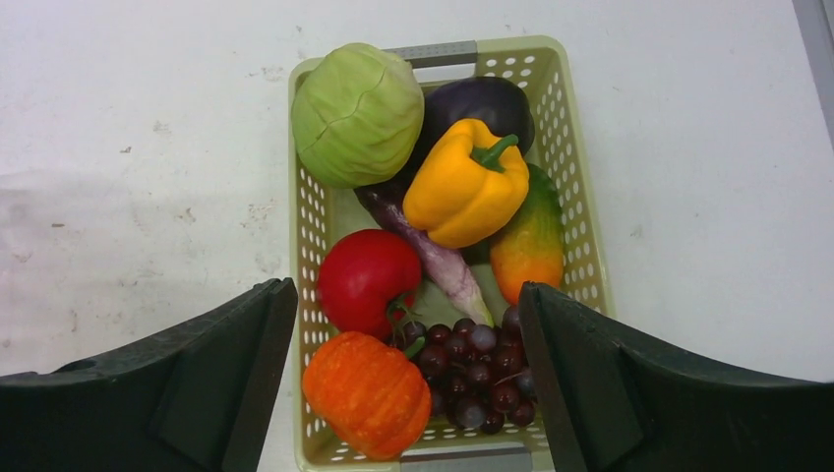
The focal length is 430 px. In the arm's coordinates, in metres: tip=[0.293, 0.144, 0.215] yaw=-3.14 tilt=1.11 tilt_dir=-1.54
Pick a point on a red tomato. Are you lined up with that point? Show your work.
Red tomato: at (372, 269)
Where the gripper would land if lowered vertically: (425, 316)
Offset right in the picture ~ -0.033 m
Offset up in the picture ~ 0.028 m
Picture right, in the arm's axes = (cos(yaw), sin(yaw)) = (cos(-3.14), sin(-3.14)) = (-1.000, -0.002)
Picture up, in the arm's axes = (-sin(yaw), cos(yaw)) = (0.002, -1.000)
Move = offset right * picture right + offset up * picture up = -0.033 * (-1.000, -0.002) + 0.028 * (0.002, -1.000) = (0.033, -0.028) m
Goal = tip + move = (0.293, 0.144) + (0.033, -0.028) = (0.326, 0.116) m
Distance to move = sqrt(0.033**2 + (-0.028)**2) = 0.043 m
Lined up (within 0.02 m)? 0.043 >= 0.02, so no
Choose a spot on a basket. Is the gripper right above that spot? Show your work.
Basket: at (528, 59)
Where the gripper would land if lowered vertically: (425, 316)
Offset right in the picture ~ 0.085 m
Offset up in the picture ~ 0.194 m
Picture right, in the arm's axes = (cos(yaw), sin(yaw)) = (cos(-3.14), sin(-3.14)) = (-1.000, -0.002)
Picture up, in the arm's axes = (-sin(yaw), cos(yaw)) = (0.002, -1.000)
Move = offset right * picture right + offset up * picture up = 0.085 * (-1.000, -0.002) + 0.194 * (0.002, -1.000) = (-0.085, -0.194) m
Goal = tip + move = (0.293, 0.144) + (-0.085, -0.194) = (0.208, -0.050) m
Distance to move = sqrt((-0.085)**2 + (-0.194)**2) = 0.212 m
Lined up (within 0.02 m)? 0.212 >= 0.02, so no
